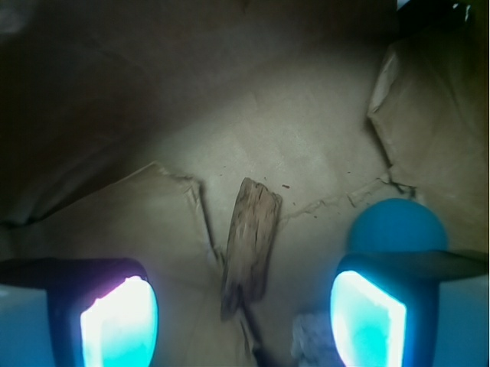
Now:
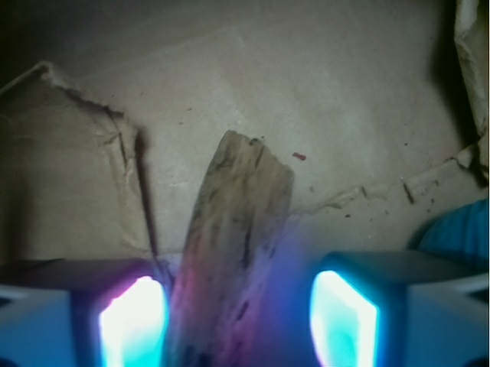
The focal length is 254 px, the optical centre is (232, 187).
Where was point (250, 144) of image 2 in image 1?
[256, 187]
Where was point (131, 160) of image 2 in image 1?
[198, 199]
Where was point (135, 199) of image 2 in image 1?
[202, 217]
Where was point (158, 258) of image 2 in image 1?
[215, 246]
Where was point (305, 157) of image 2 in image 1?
[289, 187]
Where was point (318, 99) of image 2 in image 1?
[294, 153]
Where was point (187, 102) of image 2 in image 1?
[223, 163]
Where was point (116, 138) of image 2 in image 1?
[190, 188]
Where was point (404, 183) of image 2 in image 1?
[348, 196]
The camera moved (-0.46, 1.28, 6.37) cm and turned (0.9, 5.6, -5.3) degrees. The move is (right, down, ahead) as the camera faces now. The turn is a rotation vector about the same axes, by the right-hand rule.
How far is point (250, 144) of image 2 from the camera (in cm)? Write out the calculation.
In image 1: (256, 187)
Lens distortion: small
Corrected for the turn = (256, 187) rotated by (-0.9, -5.6, 5.3) degrees = (231, 192)
Shift in y = 192 - 144 = 48 px
Pixels from centre = 192 - 187 = 5 px
Depth = (focal length * move down - pixels from centre * move ahead) / shift = (254 * 1.28 - 5 * 6.37) / 48 = (325.12 - 31.85) / 48 = 293.27 / 48 = 6.1 cm
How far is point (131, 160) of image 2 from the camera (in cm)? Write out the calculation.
In image 1: (198, 199)
Lens distortion: small
Corrected for the turn = (198, 199) rotated by (-0.9, -5.6, 5.3) degrees = (171, 199)
Shift in x = 171 - 131 = 40 px
Pixels from centre = 171 - 232 = -61 px
Depth = (focal length * move right - pixels from centre * move ahead) / shift = (254 * (-0.46) - (-61) * 6.37) / 40 = (-116.84 - (-388.57)) / 40 = 271.73 / 40 = 6.8 cm
